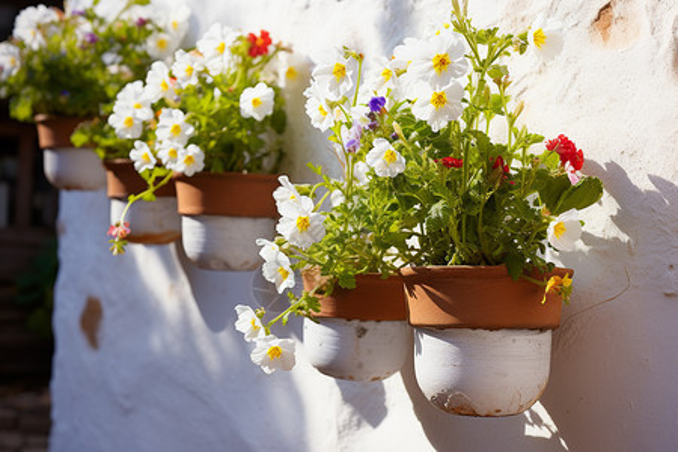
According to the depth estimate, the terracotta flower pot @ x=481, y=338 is 1207 millimetres from the camera.
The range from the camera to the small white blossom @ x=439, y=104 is 1154 millimetres.
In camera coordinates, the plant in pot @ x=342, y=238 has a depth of 1289 millimetres.
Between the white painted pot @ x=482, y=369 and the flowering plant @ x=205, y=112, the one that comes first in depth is the white painted pot.
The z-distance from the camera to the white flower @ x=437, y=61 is 1145 millimetres.
